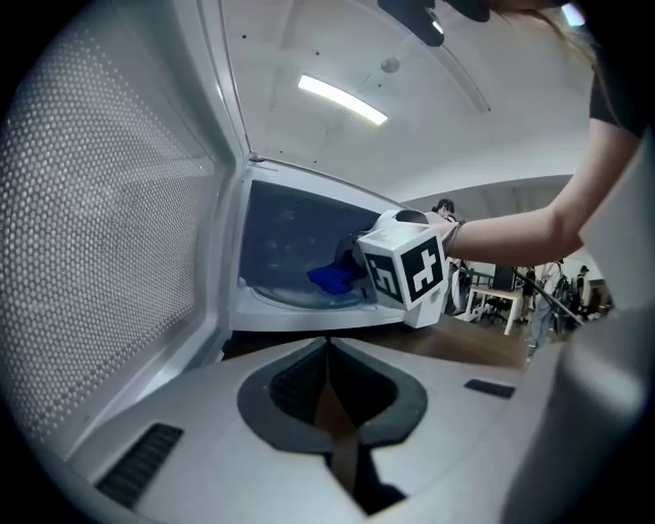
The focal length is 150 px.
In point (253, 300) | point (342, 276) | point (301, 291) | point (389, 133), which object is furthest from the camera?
point (389, 133)

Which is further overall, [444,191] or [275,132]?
[275,132]

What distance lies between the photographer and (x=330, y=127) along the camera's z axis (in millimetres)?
2665

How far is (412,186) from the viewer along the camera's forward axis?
2.62 meters

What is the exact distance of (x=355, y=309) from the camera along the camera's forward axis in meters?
0.28

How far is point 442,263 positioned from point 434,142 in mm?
3282

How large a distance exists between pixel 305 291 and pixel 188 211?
289 mm

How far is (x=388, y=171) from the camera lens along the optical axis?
10.254 feet

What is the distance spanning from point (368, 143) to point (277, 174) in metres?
3.85

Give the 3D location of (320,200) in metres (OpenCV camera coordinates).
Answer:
(-0.011, -0.094, 0.224)

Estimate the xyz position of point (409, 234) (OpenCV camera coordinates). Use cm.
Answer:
(7.8, -2.6, 13.5)

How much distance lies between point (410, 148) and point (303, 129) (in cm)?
233.8

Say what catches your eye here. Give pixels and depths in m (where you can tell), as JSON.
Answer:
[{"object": "microwave door", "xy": [92, 205]}, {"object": "blue cloth", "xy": [331, 276], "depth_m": 0.296}, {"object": "plate", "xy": [291, 298], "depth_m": 0.295}]

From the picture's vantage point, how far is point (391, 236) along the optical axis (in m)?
0.15

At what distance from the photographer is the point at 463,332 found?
0.29 m

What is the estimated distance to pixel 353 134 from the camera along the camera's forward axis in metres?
2.74

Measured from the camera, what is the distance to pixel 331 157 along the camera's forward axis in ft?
11.92

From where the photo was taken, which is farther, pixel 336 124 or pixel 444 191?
pixel 336 124
